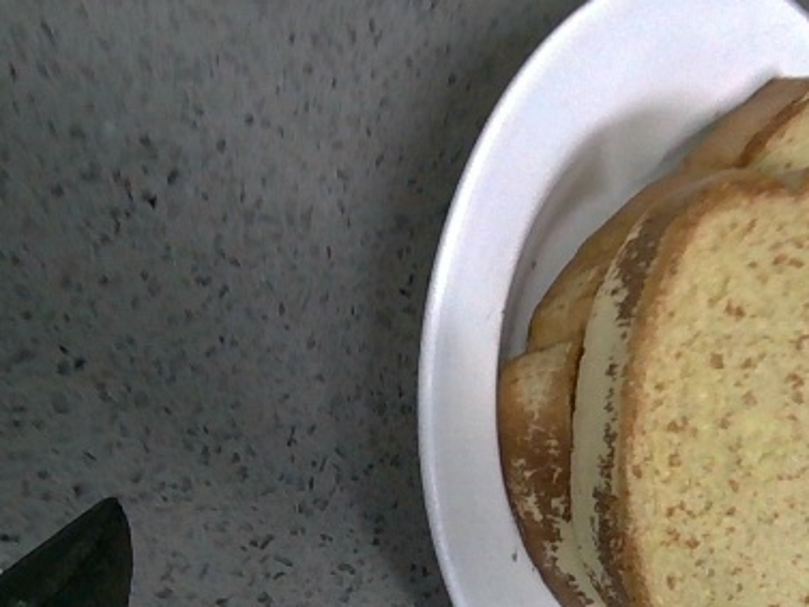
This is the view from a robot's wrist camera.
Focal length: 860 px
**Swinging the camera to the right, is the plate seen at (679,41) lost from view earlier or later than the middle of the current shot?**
later

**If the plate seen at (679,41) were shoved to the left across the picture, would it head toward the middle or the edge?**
the middle

